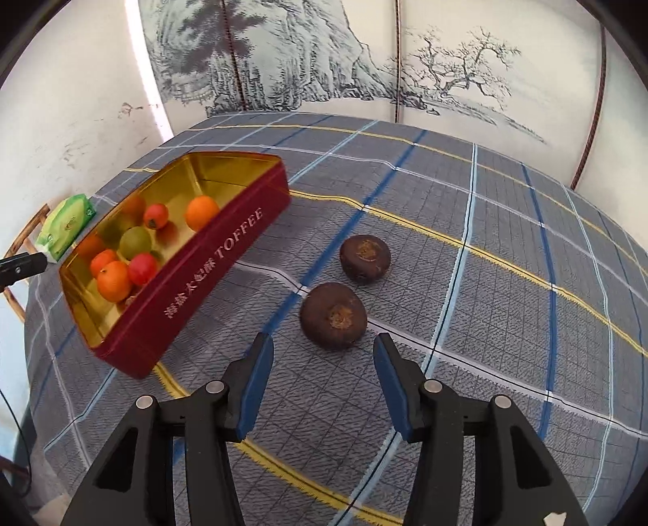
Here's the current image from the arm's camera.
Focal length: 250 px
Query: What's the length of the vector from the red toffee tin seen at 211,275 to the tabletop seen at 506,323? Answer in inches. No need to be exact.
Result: Just about 9 in.
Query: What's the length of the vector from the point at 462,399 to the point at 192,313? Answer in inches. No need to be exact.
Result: Just about 7 in.
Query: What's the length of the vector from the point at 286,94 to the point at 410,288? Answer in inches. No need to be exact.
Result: Just about 27 in.
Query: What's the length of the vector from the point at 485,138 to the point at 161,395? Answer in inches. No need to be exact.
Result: Just about 27 in.
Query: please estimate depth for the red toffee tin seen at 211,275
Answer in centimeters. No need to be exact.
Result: I'd say 18 cm.
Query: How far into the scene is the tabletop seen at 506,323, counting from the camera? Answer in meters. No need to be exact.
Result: About 0.15 m from the camera.
